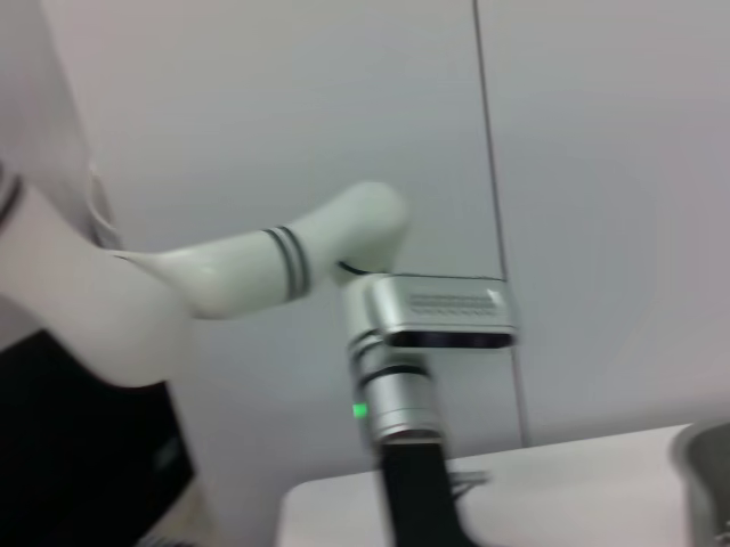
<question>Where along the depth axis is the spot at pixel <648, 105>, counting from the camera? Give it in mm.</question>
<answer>661 mm</answer>
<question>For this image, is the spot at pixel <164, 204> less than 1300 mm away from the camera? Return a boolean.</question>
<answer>true</answer>
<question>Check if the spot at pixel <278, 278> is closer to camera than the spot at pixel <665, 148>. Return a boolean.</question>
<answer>true</answer>
